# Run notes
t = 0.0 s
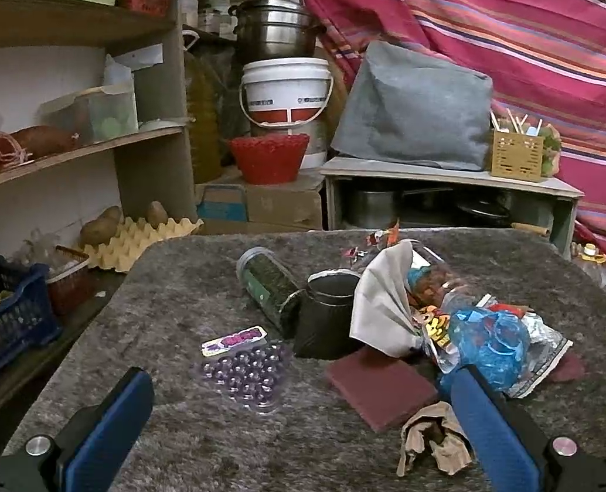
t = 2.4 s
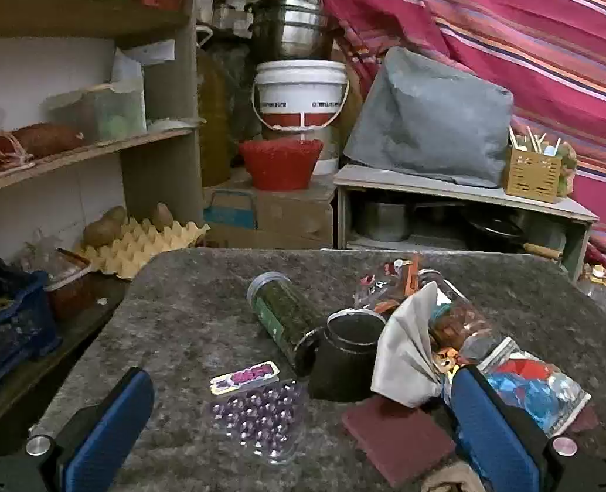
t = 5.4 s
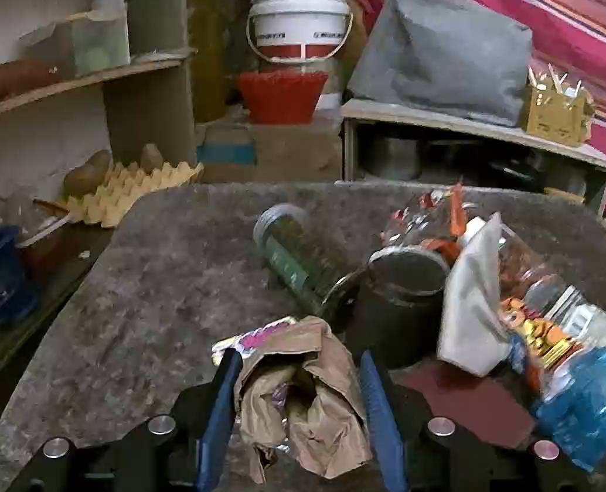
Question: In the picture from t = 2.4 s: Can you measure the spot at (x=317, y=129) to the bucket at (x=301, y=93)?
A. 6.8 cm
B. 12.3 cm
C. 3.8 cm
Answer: B.

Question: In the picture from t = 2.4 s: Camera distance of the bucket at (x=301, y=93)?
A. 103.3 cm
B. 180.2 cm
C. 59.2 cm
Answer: A.

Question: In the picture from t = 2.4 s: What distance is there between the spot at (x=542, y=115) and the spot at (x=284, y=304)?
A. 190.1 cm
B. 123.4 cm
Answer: B.

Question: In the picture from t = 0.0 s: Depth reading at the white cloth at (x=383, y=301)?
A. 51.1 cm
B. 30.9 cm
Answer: B.

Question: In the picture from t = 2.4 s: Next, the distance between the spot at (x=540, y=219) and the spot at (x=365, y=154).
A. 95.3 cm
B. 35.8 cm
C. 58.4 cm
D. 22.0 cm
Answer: C.

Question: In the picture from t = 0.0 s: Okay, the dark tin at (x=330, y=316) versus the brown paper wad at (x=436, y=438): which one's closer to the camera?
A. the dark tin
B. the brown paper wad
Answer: B.

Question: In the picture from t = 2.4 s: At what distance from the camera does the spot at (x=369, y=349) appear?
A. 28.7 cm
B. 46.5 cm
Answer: A.

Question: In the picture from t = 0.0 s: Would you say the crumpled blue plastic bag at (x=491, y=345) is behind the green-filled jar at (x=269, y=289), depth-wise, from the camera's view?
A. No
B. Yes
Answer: A.

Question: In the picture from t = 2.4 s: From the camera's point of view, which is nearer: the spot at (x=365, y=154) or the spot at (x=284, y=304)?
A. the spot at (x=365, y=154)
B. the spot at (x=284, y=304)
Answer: B.

